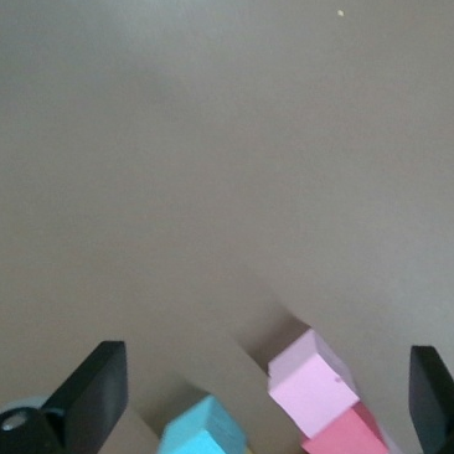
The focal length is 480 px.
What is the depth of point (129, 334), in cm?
48.1
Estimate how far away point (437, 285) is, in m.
0.50
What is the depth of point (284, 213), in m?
0.48
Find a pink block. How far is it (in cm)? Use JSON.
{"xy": [310, 382], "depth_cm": 43.2}
